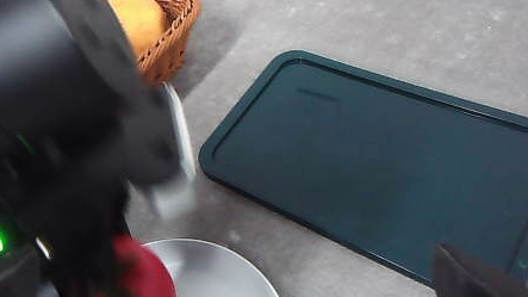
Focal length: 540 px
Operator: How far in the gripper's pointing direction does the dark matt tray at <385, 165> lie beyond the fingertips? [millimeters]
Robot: 284
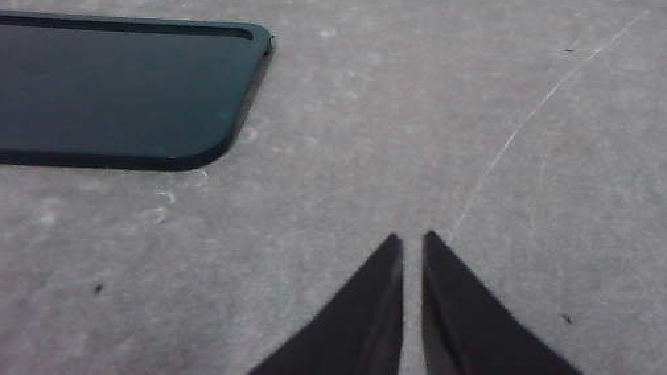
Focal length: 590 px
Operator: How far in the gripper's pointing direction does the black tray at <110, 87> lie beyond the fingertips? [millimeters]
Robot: 241
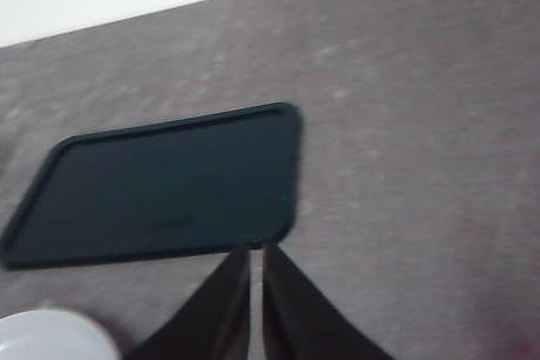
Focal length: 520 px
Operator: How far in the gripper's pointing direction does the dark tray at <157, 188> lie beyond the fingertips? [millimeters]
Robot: 304
